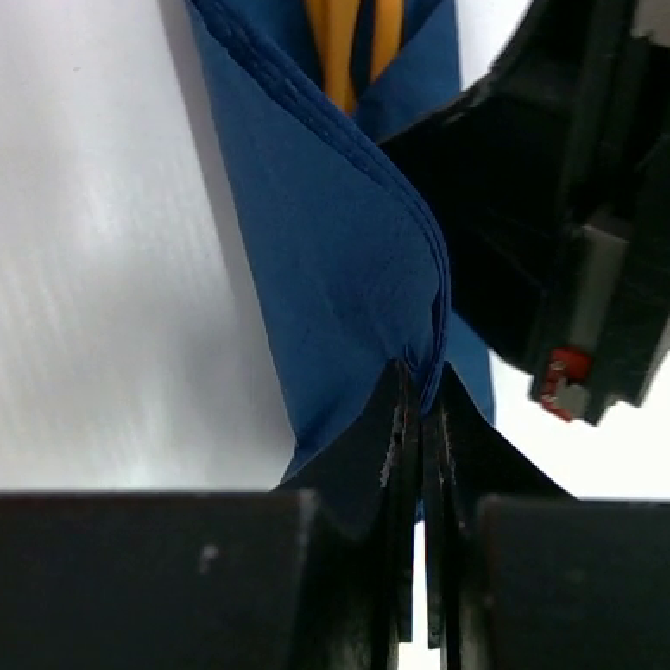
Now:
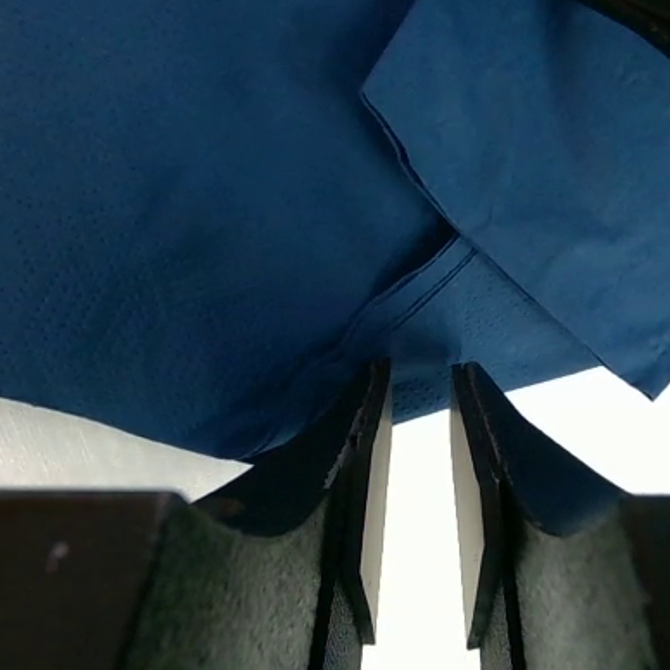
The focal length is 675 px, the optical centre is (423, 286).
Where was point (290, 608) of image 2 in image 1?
on the gripper
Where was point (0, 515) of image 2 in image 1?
on the gripper
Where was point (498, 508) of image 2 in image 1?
on the gripper
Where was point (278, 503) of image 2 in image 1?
on the gripper
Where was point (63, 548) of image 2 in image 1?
on the gripper
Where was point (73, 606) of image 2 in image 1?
on the gripper
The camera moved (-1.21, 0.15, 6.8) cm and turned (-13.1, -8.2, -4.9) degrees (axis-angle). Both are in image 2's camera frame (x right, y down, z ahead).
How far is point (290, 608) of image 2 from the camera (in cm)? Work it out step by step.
In image 1: it moves with the camera, so can't triangulate
Estimated depth: about 5.0 cm
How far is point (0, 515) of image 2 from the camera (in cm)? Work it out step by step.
In image 1: it moves with the camera, so can't triangulate
Estimated depth: about 3.2 cm
